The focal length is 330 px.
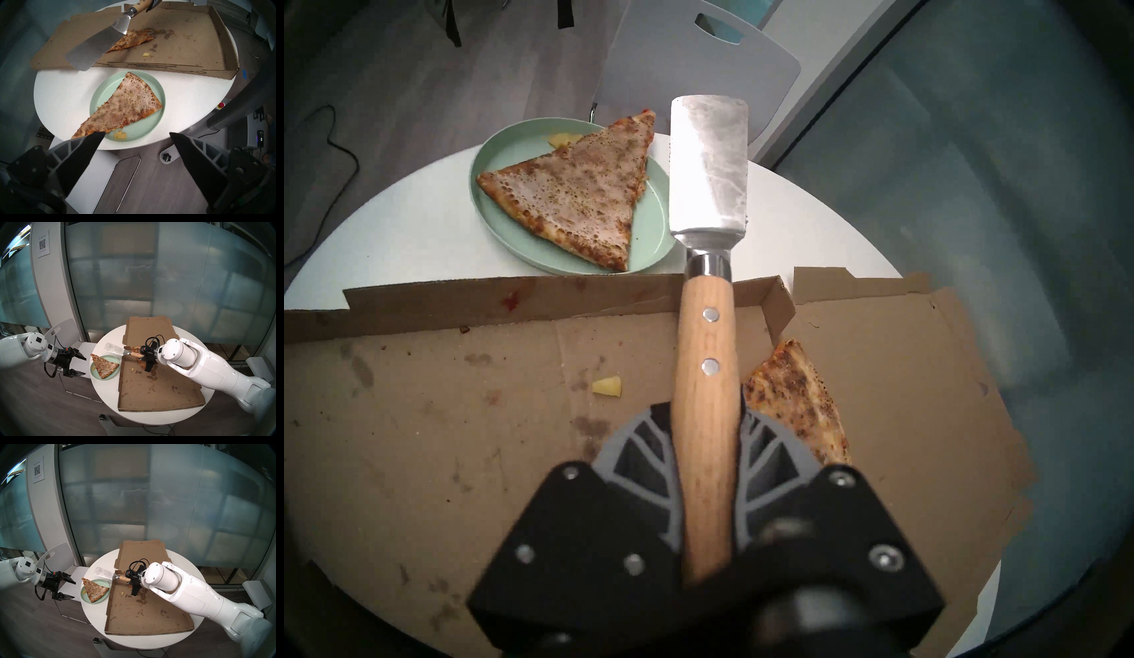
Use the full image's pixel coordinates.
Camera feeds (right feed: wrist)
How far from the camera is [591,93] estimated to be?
1.54 m

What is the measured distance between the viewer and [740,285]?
0.975ft

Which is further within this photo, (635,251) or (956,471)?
(956,471)

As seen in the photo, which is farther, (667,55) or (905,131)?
(905,131)

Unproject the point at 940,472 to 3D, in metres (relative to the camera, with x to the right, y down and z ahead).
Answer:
(0.304, 0.194, 0.367)

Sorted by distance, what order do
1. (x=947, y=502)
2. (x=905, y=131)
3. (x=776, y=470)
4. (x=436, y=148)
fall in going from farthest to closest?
(x=436, y=148) → (x=905, y=131) → (x=947, y=502) → (x=776, y=470)

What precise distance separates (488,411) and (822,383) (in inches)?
10.86

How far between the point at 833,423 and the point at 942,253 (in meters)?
0.61

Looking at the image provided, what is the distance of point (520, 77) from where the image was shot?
136.3 centimetres

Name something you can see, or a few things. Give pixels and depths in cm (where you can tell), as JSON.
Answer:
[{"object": "metal spatula", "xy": [706, 170]}, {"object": "mint-green plate", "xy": [652, 243], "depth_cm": 30.1}, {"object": "pizza slice", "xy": [568, 198], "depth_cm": 26.0}]

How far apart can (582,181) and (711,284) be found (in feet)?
0.71

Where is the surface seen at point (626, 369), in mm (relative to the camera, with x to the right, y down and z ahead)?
(-58, 35, 239)

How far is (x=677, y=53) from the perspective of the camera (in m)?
0.66

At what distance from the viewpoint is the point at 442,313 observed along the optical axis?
0.599 feet

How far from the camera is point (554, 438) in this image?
0.20m

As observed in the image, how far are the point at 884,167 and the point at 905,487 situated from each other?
2.526ft

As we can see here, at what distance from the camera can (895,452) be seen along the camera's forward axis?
34.3 cm

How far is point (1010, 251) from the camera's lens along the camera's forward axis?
0.54 m
